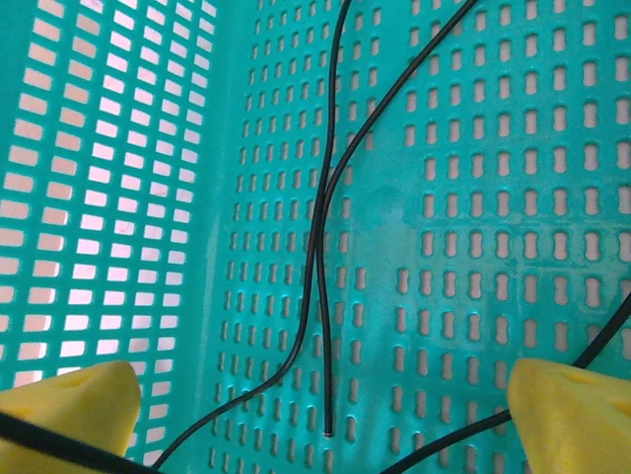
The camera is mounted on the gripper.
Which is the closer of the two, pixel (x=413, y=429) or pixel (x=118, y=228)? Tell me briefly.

Going with pixel (x=413, y=429).

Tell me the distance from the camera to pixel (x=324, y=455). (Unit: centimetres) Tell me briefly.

Roughly 15.9 cm from the viewpoint.

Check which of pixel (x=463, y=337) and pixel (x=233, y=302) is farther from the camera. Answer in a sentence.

Pixel (x=233, y=302) is deeper.

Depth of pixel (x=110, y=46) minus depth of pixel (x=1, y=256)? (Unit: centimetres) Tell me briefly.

Something like 3.0 cm.

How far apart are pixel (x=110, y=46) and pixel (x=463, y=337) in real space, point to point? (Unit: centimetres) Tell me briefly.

19.2 cm or so.

